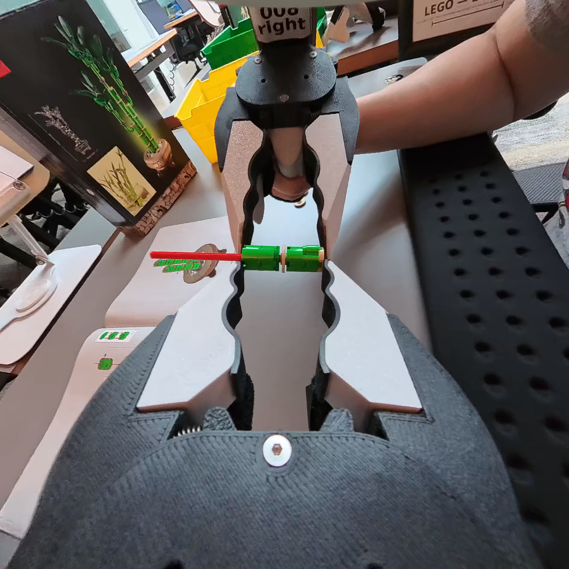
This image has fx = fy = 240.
Q: Could you estimate how far the spot at (379, 135) is from the camera?
A: The image puts the spot at (379, 135) at a depth of 27.4 cm.
Q: distance from camera to the spot at (478, 157)?
A: The spot at (478, 157) sits 26.9 cm from the camera.
Q: please estimate depth for the spot at (535, 261)
A: The distance from the camera to the spot at (535, 261) is 18.8 cm.
Q: Report the depth value at the spot at (450, 141).
A: The spot at (450, 141) sits 29.7 cm from the camera.
Q: Check whether the distance from the camera to the spot at (188, 188) is below 80 cm.
A: Yes
Q: I want the one farther from the camera, the spot at (240, 224) or the spot at (506, 129).
A: Ranking the spot at (240, 224) and the spot at (506, 129) by depth, the farther comes out as the spot at (506, 129).
